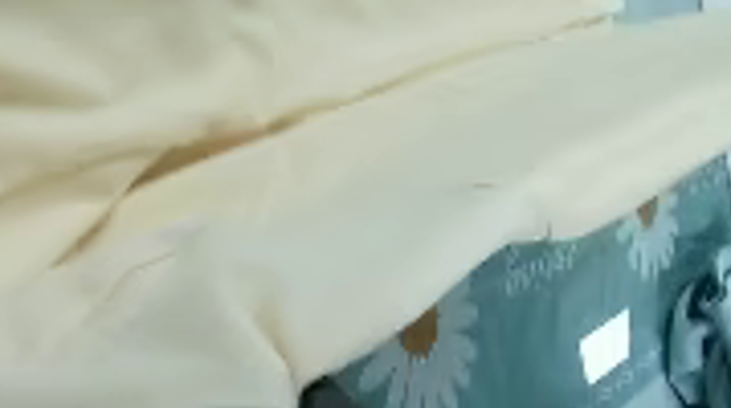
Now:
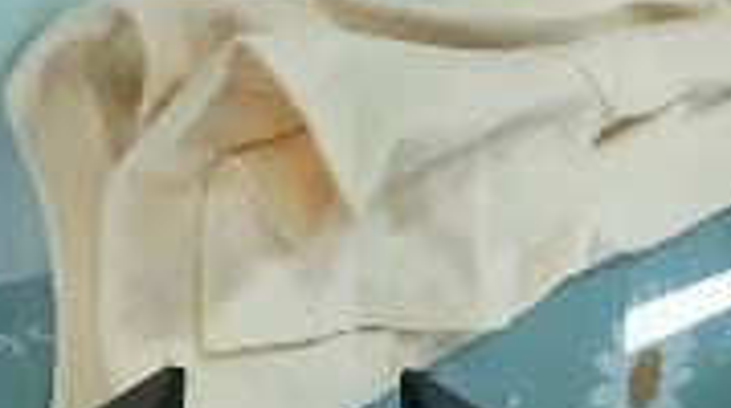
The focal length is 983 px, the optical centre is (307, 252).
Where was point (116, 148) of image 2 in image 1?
out of view
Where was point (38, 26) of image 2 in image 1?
out of view
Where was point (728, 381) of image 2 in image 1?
[528, 316]
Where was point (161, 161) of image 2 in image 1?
out of view
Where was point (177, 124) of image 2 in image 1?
out of view
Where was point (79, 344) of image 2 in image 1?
out of view
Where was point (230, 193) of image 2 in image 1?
out of view
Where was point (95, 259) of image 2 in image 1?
out of view
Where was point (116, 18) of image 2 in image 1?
out of view
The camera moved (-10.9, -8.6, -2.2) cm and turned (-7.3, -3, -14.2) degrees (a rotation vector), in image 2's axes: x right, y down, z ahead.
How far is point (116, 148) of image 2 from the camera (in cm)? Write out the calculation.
Same point in image 1: out of view, so can't triangulate
Estimated depth: about 28.3 cm
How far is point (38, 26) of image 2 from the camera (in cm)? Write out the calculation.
Same point in image 1: out of view, so can't triangulate
Estimated depth: about 27.1 cm
